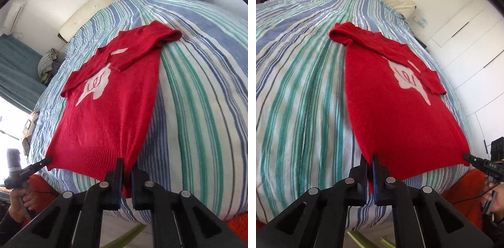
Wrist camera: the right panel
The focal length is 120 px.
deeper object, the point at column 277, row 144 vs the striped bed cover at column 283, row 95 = The striped bed cover at column 283, row 95
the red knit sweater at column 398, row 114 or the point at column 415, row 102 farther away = The point at column 415, row 102
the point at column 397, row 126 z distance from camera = 179 mm
